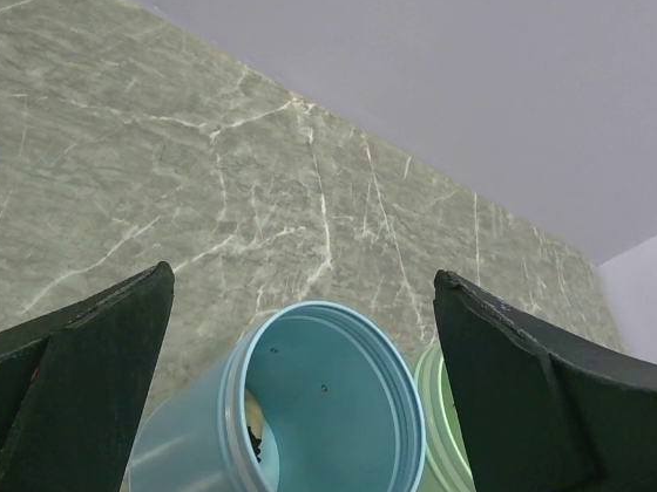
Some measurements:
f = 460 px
1. What's the depth to the blue container near (330, 383)?
a) 96.8 cm b) 42.8 cm c) 28.4 cm d) 64.4 cm
c
2. For the next grasp on the blue container near (330, 383), shift left or shift right?
a) left b) right
b
3. Exercise: find the lateral displacement from the fingertips to the green container near (447, 477).
a) left by 7.4 cm b) right by 7.4 cm
b
4. How far off is the green container near (447, 477) from whoever took this picture?
a) 11.6 cm b) 49.4 cm c) 24.0 cm d) 5.6 cm
c
